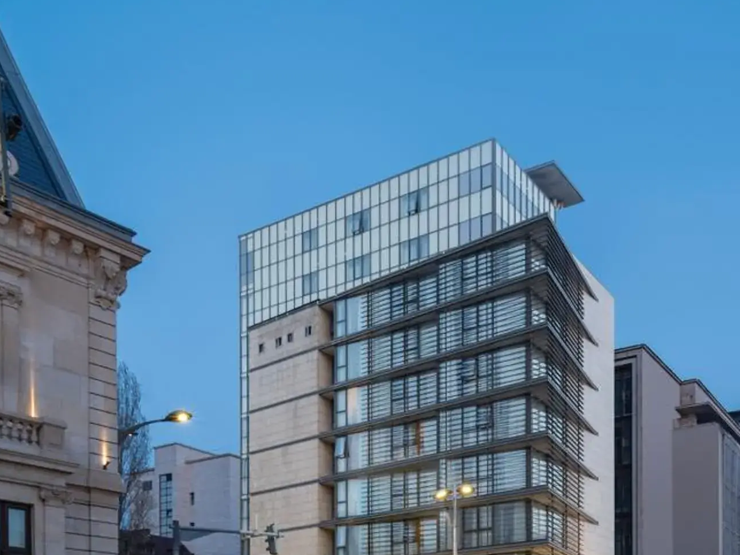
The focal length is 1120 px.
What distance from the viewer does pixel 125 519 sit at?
188ft

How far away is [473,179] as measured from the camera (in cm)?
7886

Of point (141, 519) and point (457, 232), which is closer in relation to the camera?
point (141, 519)

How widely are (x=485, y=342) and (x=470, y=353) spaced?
5.51 feet

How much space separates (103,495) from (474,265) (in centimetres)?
4968

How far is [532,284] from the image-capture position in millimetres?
69396

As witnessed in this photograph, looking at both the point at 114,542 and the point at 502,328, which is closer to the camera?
the point at 114,542

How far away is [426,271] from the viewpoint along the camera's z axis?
77421 mm

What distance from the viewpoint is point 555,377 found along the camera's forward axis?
71.4 m

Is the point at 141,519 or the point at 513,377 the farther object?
the point at 513,377

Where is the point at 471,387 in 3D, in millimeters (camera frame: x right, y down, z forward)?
(6696, 7238, 72223)

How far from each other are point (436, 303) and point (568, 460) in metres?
13.9

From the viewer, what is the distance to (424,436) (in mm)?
75216

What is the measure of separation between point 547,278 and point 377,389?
15.9 m

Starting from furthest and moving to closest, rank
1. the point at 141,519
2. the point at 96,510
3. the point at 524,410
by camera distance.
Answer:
the point at 524,410 → the point at 141,519 → the point at 96,510

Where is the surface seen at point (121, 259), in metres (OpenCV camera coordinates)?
(-6.04, -0.39, 27.99)

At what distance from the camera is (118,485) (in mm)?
26551

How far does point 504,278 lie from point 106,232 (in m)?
46.7

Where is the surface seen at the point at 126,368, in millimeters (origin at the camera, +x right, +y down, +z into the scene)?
(-13607, 5226, 63669)

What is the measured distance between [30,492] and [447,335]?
5177 centimetres

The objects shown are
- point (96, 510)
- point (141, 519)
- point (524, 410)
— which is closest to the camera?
point (96, 510)

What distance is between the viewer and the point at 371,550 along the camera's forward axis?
7673cm

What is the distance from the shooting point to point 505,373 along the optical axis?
70344mm
